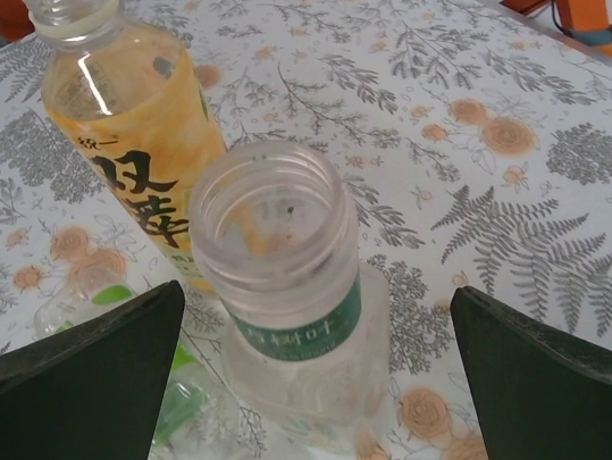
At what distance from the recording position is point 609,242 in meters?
0.30

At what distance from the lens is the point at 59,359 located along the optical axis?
0.279 ft

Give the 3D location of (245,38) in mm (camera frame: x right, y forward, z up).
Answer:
(-64, 480, 204)

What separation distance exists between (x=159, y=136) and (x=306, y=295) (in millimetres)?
115

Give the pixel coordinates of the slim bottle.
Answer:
(285, 250)

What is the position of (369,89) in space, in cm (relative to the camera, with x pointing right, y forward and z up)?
(5.9, 41.0, 12.9)

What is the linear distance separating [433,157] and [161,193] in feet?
0.75

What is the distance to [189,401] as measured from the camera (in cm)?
24.5

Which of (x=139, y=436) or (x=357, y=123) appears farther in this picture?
(x=357, y=123)

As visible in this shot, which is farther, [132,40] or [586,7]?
[586,7]

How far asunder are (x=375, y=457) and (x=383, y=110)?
276 mm

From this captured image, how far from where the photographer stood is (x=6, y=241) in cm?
37.2

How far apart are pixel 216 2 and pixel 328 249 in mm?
518

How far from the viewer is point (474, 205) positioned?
32.7cm

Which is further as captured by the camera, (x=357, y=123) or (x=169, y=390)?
(x=357, y=123)

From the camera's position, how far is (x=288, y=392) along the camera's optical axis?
14.6 cm

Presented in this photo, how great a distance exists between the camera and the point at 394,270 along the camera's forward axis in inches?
12.12

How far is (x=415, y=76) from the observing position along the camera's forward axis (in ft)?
1.35
